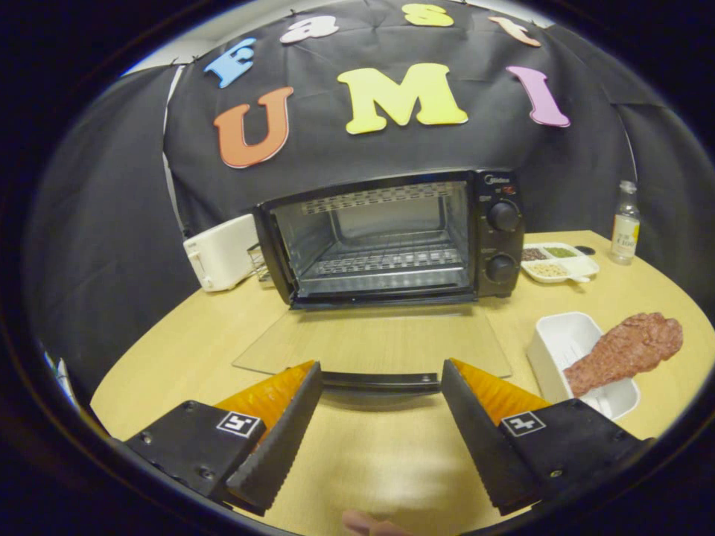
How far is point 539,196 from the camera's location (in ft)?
1.826

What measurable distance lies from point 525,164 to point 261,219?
731 mm

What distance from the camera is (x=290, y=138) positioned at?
0.639 meters

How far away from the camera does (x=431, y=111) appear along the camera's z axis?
0.533 m

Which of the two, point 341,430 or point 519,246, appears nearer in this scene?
point 341,430

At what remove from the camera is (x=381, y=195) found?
0.266 meters

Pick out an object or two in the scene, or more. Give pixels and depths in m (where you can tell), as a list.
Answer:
- black toaster oven [392,237]: 0.516 m
- clear bottle [625,223]
- white compartment dish [560,262]: 0.316 m
- glass door [377,342]
- white rectangular plastic tray [560,335]: 0.181 m
- pale wooden desk [199,335]: 0.364 m

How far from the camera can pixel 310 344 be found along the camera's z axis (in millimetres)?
296

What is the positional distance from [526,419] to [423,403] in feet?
0.477

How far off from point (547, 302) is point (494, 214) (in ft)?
0.581

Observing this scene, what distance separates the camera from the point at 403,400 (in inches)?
7.31

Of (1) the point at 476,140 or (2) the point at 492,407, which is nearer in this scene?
(2) the point at 492,407

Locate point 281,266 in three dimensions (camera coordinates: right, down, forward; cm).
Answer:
(-11.5, -0.2, 34.7)

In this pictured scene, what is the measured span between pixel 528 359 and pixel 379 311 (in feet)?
0.713

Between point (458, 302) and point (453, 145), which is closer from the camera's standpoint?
point (458, 302)

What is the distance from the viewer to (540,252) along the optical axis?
370 millimetres

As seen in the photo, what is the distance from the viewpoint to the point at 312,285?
382 millimetres

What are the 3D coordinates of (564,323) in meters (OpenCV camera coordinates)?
(0.216, 0.068, 0.175)
